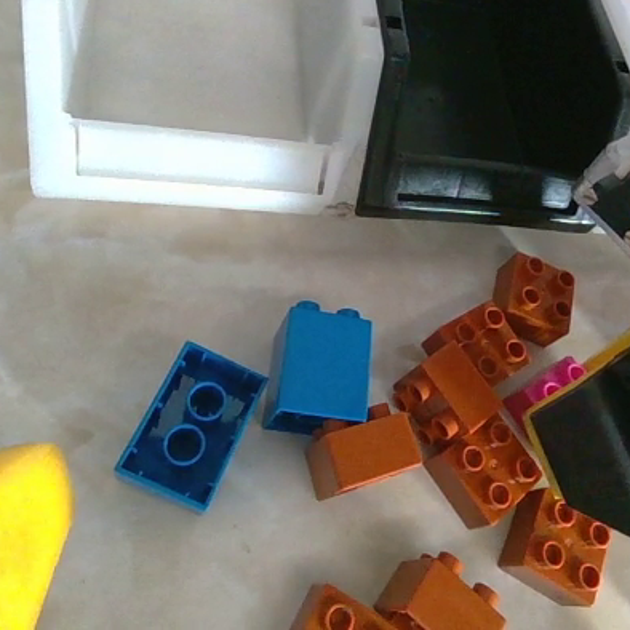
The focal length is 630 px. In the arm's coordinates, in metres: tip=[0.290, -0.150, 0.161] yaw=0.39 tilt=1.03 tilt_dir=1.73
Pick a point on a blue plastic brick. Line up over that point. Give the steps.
Blue plastic brick: at (322, 349)
Spot straight below the gripper: (226, 559)
Gap right in the picture ≈ 0.020 m
Gap up in the picture ≈ 0.067 m
Picture right, in the arm's axes = (cos(yaw), sin(yaw)) = (cos(0.39), sin(0.39)) = (0.925, 0.380)
Picture up, in the arm's axes = (-sin(yaw), cos(yaw)) = (-0.380, 0.925)
Move = gap right · picture right + gap up · picture up = 0.020 · (0.925, 0.380) + 0.067 · (-0.380, 0.925) = (-0.007, 0.070) m
Goal = tip + move = (0.290, -0.150) + (-0.007, 0.070) = (0.283, -0.080) m
Distance to move = √((-0.007)² + 0.070²) = 0.070 m
Lined up before moving (within 0.02 m)? 0.070 ≥ 0.02, so no
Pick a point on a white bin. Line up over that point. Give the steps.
White bin: at (202, 34)
Spot straight below the gripper: (226, 559)
Gap right in the picture ≈ -0.044 m
Gap up in the picture ≈ 0.233 m
Picture right, in the arm's axes = (cos(yaw), sin(yaw)) = (cos(0.39), sin(0.39)) = (0.925, 0.380)
Picture up, in the arm's axes = (-sin(yaw), cos(yaw)) = (-0.380, 0.925)
Move = gap right · picture right + gap up · picture up = -0.044 · (0.925, 0.380) + 0.233 · (-0.380, 0.925) = (-0.129, 0.199) m
Goal = tip + move = (0.290, -0.150) + (-0.129, 0.199) = (0.161, 0.049) m
Distance to move = √((-0.129)² + 0.199²) = 0.237 m
Lined up before moving (within 0.02 m)? 0.237 ≥ 0.02, so no
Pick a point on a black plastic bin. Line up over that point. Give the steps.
Black plastic bin: at (507, 87)
Spot straight below the gripper: (226, 559)
Gap right in the picture ≈ 0.126 m
Gap up in the picture ≈ 0.248 m
Picture right, in the arm's axes = (cos(yaw), sin(yaw)) = (cos(0.39), sin(0.39)) = (0.925, 0.380)
Picture up, in the arm's axes = (-sin(yaw), cos(yaw)) = (-0.380, 0.925)
Move = gap right · picture right + gap up · picture up = 0.126 · (0.925, 0.380) + 0.248 · (-0.380, 0.925) = (0.022, 0.277) m
Goal = tip + move = (0.290, -0.150) + (0.022, 0.277) = (0.312, 0.127) m
Distance to move = √(0.022² + 0.277²) = 0.278 m
Lined up before moving (within 0.02 m)? 0.278 ≥ 0.02, so no
